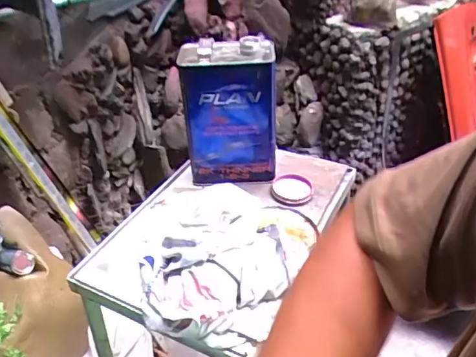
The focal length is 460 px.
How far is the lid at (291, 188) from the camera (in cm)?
87.6
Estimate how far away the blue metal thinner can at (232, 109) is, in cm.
85.3
